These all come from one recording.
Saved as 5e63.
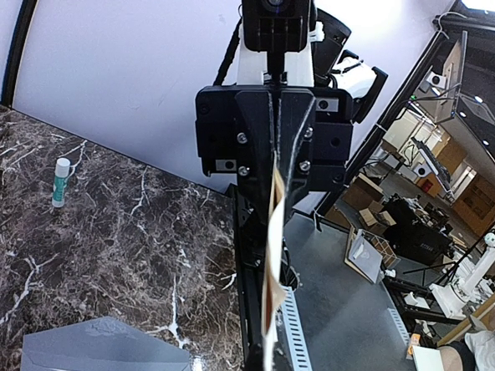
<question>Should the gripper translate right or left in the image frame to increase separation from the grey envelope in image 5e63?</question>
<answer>right</answer>
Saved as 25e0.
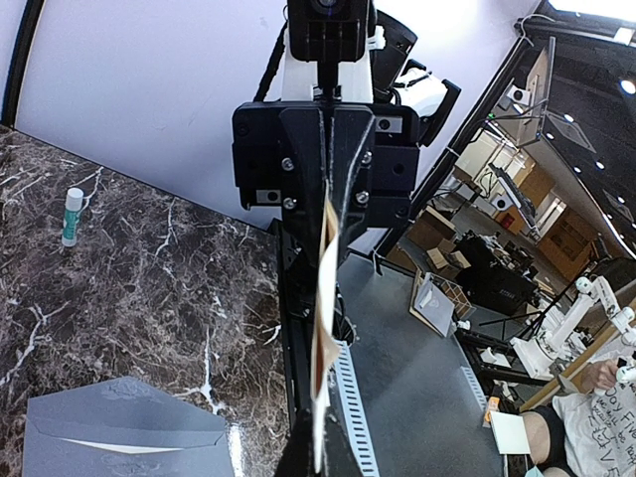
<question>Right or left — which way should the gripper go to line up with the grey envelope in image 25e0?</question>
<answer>left</answer>
